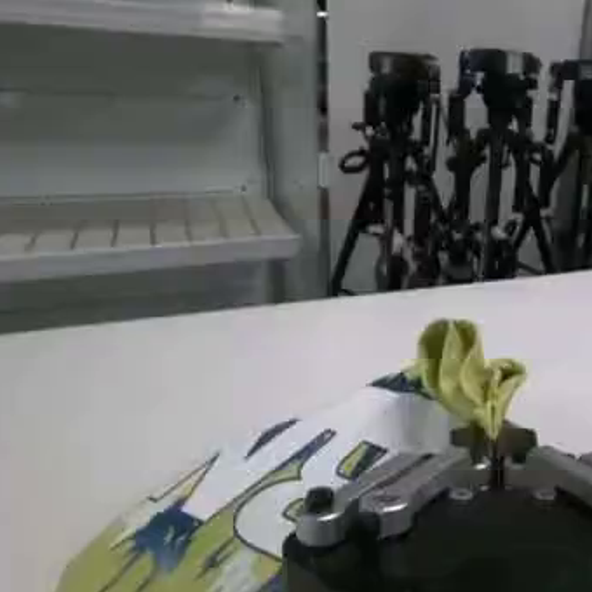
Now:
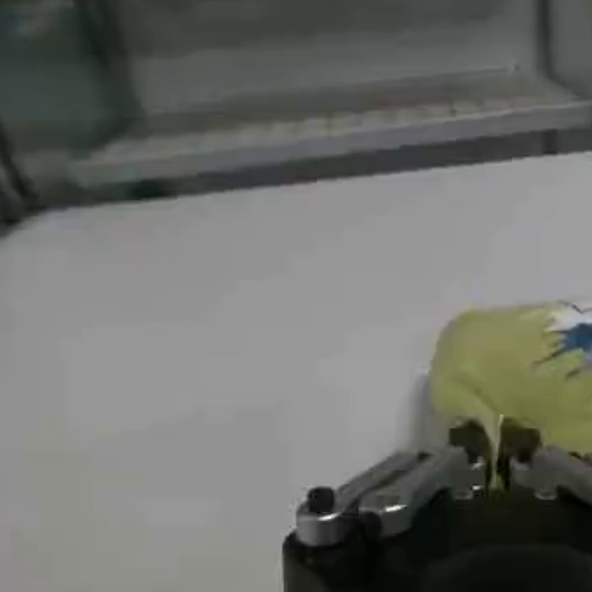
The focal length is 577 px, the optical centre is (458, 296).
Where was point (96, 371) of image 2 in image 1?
out of view
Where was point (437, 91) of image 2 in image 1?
[147, 209]
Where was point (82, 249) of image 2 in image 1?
out of view
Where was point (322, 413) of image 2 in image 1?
out of view
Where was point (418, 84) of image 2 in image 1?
[128, 200]
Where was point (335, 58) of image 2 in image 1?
[24, 165]
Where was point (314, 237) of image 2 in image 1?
out of view
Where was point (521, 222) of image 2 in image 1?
[103, 404]
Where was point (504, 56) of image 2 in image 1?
[229, 177]
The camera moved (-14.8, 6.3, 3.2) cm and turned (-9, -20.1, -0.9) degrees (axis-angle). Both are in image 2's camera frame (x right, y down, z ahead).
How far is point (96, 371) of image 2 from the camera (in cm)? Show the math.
Same point in image 1: out of view, so can't triangulate
Depth by eye ~ 32.4 cm
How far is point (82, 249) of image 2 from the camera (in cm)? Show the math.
Same point in image 1: out of view, so can't triangulate
Depth by eye ~ 47.7 cm
